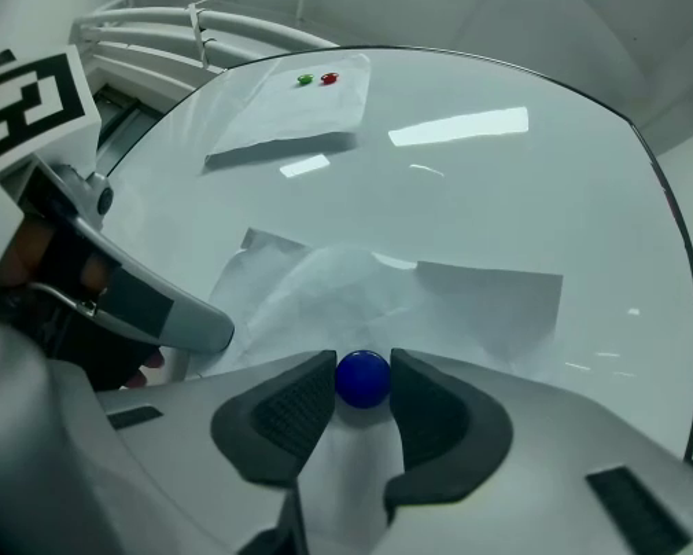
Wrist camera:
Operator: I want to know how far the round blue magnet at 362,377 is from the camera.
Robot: roughly 10.8cm
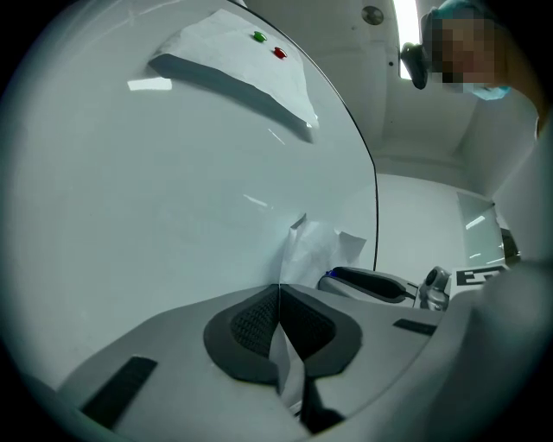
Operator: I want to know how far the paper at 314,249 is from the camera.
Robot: roughly 14.1cm
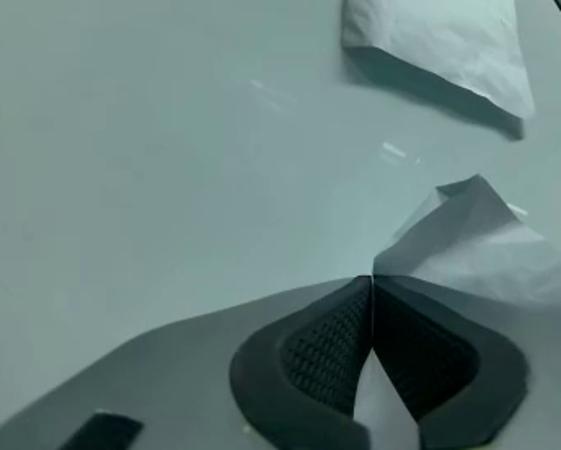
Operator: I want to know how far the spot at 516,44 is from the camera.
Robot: roughly 12.4cm
